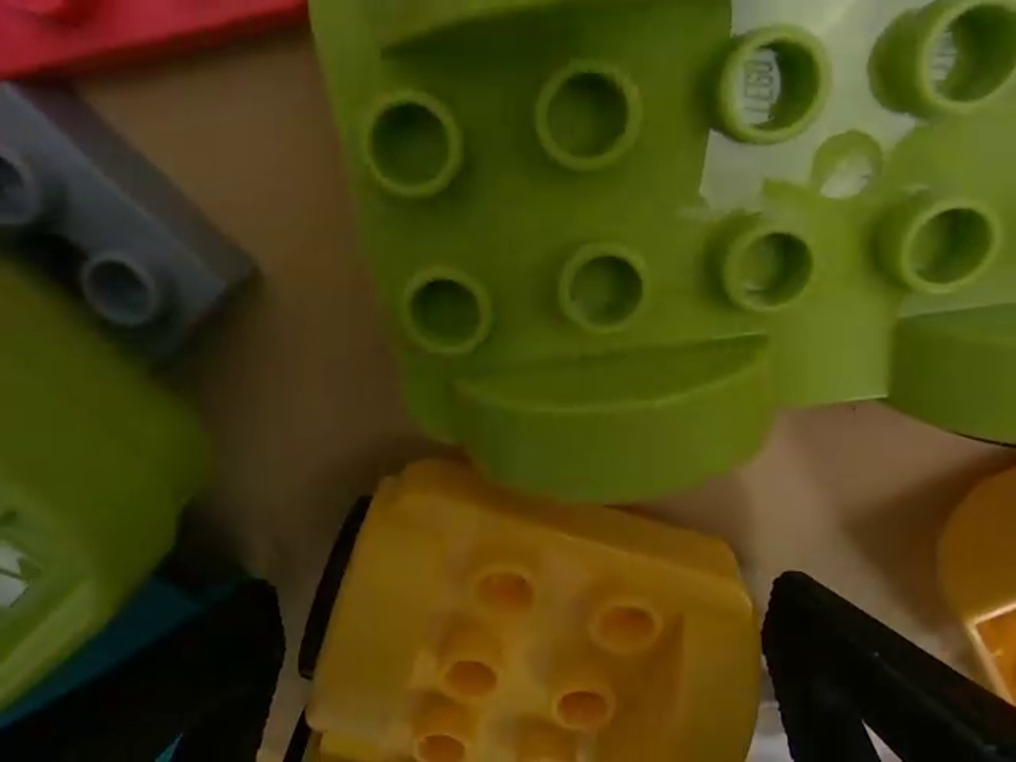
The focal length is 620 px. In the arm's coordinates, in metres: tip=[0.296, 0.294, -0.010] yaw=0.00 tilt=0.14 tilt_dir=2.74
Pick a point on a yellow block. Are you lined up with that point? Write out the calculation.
Yellow block: pixel (691, 651)
Going straight down, the gripper lands at: (524, 611)
Offset right in the picture ~ 0.024 m
Offset up in the picture ~ 0.003 m
Picture right, in the arm's axes = (cos(yaw), sin(yaw)) = (cos(0.00), sin(0.00)) = (1.000, 0.000)
Picture up, in the arm's axes = (-sin(yaw), cos(yaw)) = (0.000, 1.000)
Move = offset right * picture right + offset up * picture up = 0.024 * (1.000, 0.000) + 0.003 * (0.000, 1.000) = (0.024, 0.003) m
Goal = tip + move = (0.296, 0.294) + (0.024, 0.003) = (0.320, 0.297) m
Distance to move = sqrt(0.024**2 + 0.003**2) = 0.024 m
Lined up (within 0.02 m)? 0.024 >= 0.02, so no
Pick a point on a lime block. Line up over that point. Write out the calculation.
Lime block: pixel (96, 461)
Going straight down, the gripper lands at: (524, 611)
Offset right in the picture ~ -0.041 m
Offset up in the picture ~ 0.037 m
Picture right, in the arm's axes = (cos(yaw), sin(yaw)) = (cos(0.00), sin(0.00)) = (1.000, 0.000)
Picture up, in the arm's axes = (-sin(yaw), cos(yaw)) = (0.000, 1.000)
Move = offset right * picture right + offset up * picture up = -0.041 * (1.000, 0.000) + 0.037 * (0.000, 1.000) = (-0.041, 0.037) m
Goal = tip + move = (0.296, 0.294) + (-0.041, 0.037) = (0.255, 0.331) m
Distance to move = sqrt((-0.041)**2 + 0.037**2) = 0.055 m
Already lined up (within 0.02 m)? 0.055 >= 0.02, so no
